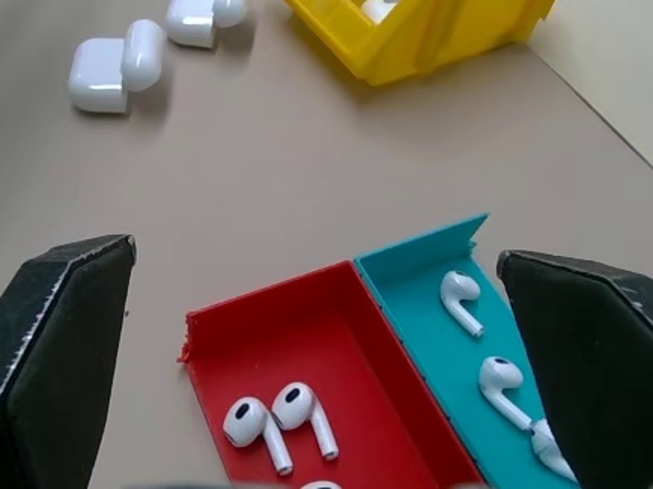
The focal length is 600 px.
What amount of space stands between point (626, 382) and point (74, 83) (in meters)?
0.298

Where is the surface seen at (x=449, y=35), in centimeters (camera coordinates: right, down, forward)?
(7.2, -12.4, 35.5)

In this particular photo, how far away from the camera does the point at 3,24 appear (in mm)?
343

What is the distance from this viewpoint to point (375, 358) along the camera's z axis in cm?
24.5

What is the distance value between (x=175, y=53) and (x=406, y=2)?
13.9cm

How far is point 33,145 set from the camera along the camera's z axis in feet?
0.948

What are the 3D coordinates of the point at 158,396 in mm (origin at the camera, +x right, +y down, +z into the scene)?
(-63, 57, 223)

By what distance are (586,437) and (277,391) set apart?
164mm

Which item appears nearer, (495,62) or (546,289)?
(546,289)

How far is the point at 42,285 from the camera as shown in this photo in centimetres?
6.8

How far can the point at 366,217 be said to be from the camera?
0.296 metres

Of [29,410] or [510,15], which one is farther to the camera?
[510,15]

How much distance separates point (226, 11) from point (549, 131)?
0.204 m

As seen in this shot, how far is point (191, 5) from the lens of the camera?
352 mm

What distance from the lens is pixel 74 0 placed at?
1.212 ft

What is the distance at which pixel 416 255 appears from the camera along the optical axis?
274 millimetres

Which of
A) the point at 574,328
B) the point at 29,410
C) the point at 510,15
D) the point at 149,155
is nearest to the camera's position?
the point at 29,410

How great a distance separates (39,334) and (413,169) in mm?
274

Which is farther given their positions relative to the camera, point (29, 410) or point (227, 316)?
point (227, 316)

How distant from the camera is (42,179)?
0.906 ft

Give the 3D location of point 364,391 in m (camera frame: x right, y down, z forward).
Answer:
(0.015, 0.059, 0.243)

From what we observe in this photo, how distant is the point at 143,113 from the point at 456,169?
0.563 ft

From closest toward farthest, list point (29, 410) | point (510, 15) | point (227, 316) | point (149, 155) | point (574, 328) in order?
point (29, 410) → point (574, 328) → point (227, 316) → point (149, 155) → point (510, 15)
